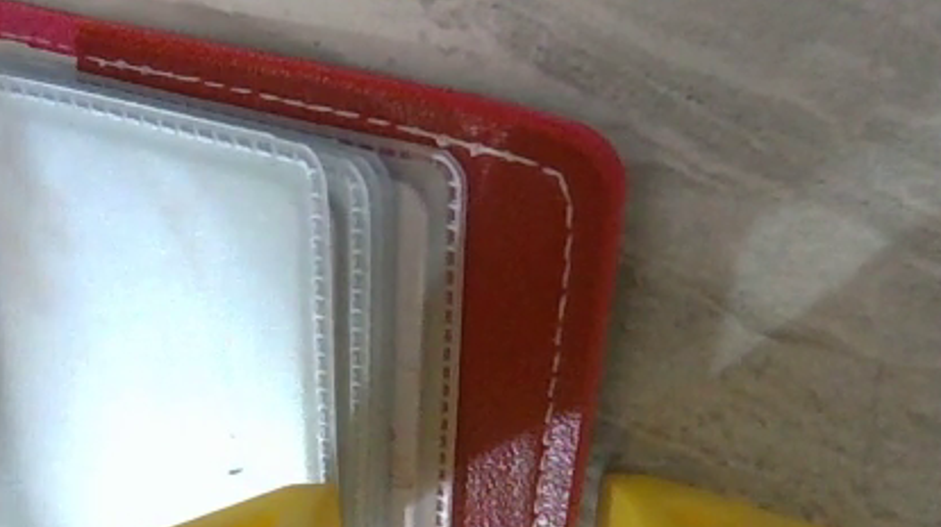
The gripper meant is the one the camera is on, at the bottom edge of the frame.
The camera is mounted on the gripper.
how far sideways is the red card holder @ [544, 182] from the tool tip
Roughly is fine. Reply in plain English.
About 6 millimetres right, I think.
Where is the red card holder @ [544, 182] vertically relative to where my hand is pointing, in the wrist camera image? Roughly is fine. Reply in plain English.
Move 40 millimetres up.
